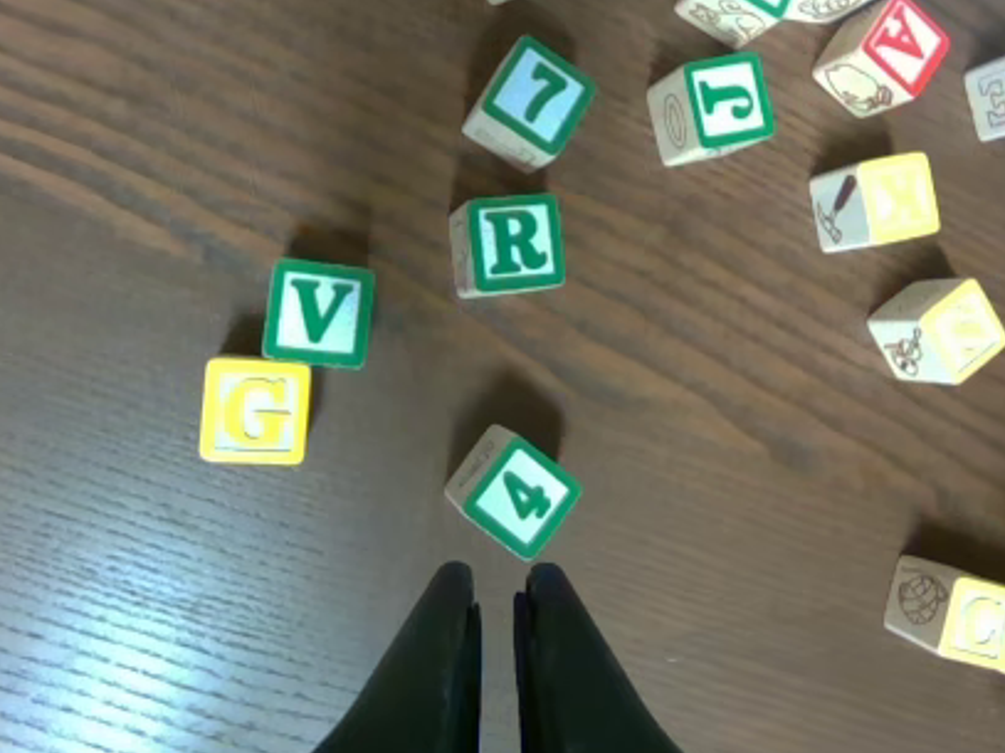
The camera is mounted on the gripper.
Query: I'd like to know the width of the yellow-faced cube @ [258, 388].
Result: 3 centimetres.
